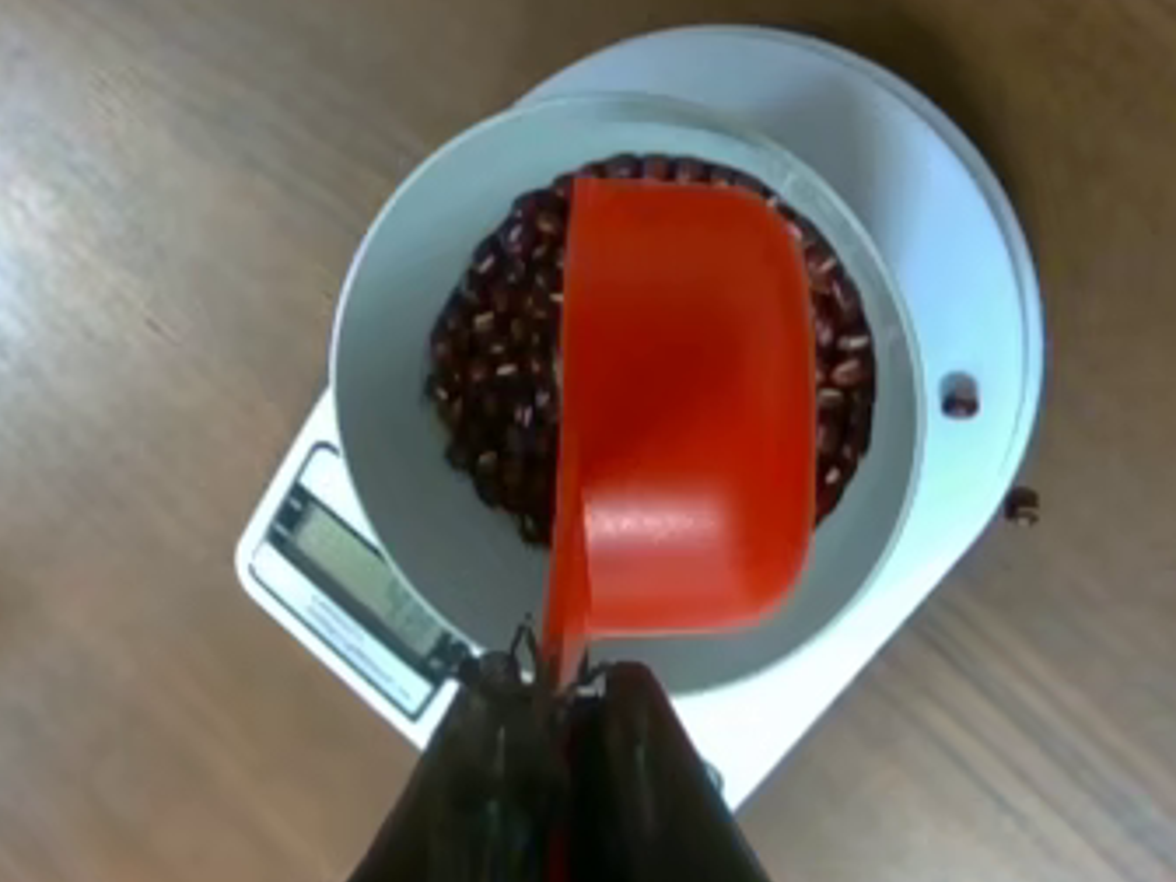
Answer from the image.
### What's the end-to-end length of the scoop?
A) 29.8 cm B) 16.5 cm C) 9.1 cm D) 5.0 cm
D) 5.0 cm

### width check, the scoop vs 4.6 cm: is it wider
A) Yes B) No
B) No

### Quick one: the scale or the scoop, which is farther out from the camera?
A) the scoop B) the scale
B) the scale

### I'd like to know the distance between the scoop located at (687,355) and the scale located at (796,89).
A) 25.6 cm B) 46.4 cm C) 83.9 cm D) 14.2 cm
D) 14.2 cm

